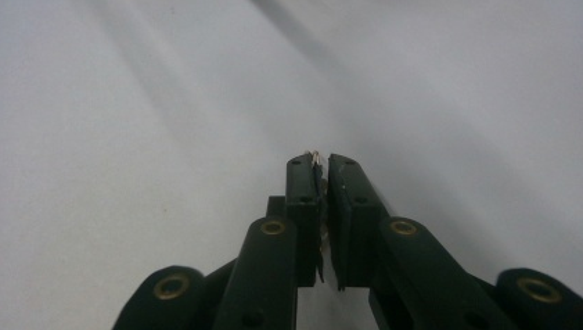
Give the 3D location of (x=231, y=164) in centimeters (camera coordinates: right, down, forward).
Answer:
(-2.4, 0.0, 12.0)

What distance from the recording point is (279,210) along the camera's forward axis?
0.08m

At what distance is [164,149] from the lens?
0.12m

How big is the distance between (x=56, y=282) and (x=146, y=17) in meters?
0.13

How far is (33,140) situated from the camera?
0.416 ft

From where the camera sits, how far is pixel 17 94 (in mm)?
136

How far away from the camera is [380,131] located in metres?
0.12

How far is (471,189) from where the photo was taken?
11.4 centimetres

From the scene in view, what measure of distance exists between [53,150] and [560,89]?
21.8cm

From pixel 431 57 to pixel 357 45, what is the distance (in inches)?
1.34

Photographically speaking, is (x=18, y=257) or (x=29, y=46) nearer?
(x=18, y=257)

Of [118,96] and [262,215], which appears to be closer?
[262,215]

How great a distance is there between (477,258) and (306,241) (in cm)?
6.8

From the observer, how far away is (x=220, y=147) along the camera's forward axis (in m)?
0.12

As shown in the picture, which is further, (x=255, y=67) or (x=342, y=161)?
(x=255, y=67)

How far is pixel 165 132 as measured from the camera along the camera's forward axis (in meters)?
0.13

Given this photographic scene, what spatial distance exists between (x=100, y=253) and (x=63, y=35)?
115 millimetres

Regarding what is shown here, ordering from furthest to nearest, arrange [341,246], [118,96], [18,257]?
[118,96], [18,257], [341,246]

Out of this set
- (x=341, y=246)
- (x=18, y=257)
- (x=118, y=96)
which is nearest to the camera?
(x=341, y=246)

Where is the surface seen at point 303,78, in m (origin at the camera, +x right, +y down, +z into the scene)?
(0.006, -0.039, 0.136)

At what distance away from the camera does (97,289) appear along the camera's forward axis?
10.4cm

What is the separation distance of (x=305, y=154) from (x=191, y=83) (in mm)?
64

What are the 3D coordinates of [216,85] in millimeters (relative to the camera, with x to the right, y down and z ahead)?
(-34, -36, 135)
